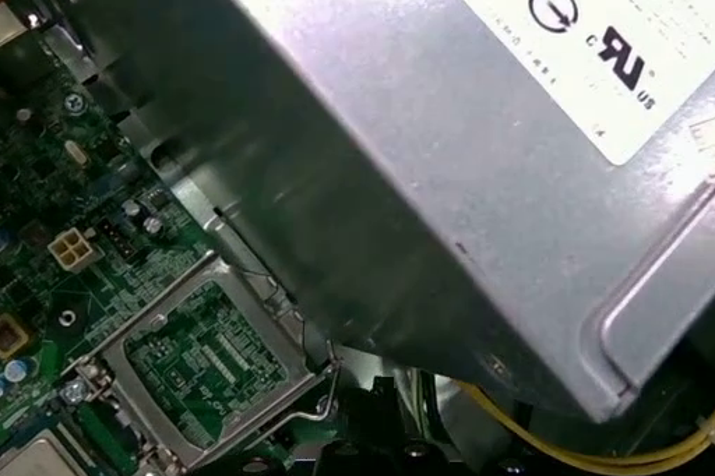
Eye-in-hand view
- gripper opening for the metal socket cover at (205, 370): 2.0 in
- the grey power supply box at (450, 103) to the metal socket cover at (205, 370) dist: 5.9 in
- estimated depth of the grey power supply box at (450, 103): 2.1 in
- the metal socket cover at (205, 370) depth estimate: 7.0 in
